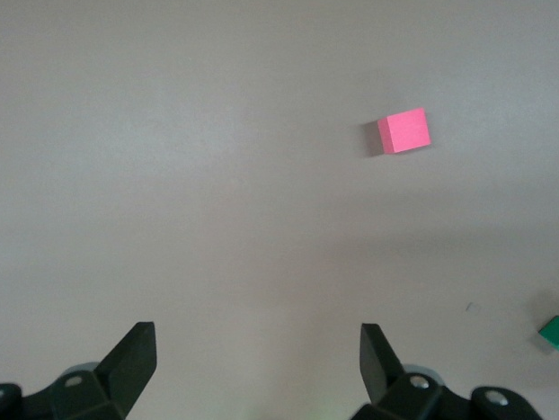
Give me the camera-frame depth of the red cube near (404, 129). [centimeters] around 54.8 centimeters
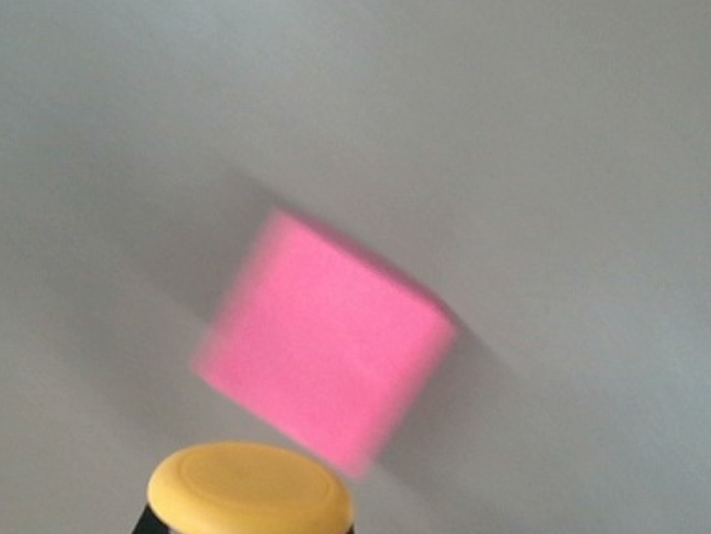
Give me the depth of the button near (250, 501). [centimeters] around 12.6 centimeters
